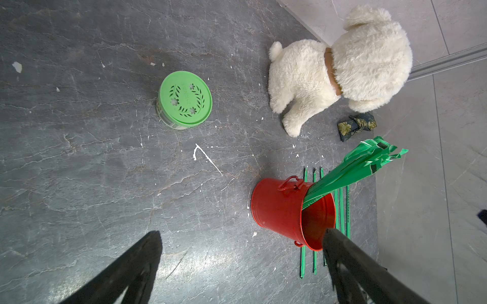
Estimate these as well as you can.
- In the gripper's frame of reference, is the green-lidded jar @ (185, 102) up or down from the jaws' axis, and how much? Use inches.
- 1.4 inches up
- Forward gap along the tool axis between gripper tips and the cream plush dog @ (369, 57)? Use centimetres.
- 22.1 centimetres
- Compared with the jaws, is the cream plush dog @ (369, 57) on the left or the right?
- right
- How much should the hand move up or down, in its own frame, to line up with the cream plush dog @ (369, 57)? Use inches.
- 3.3 inches up
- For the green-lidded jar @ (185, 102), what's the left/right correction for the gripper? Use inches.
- 2.9 inches to the left
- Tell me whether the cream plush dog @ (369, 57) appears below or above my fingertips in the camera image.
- above
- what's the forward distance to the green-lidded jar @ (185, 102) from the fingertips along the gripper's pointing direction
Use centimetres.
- 15.5 centimetres
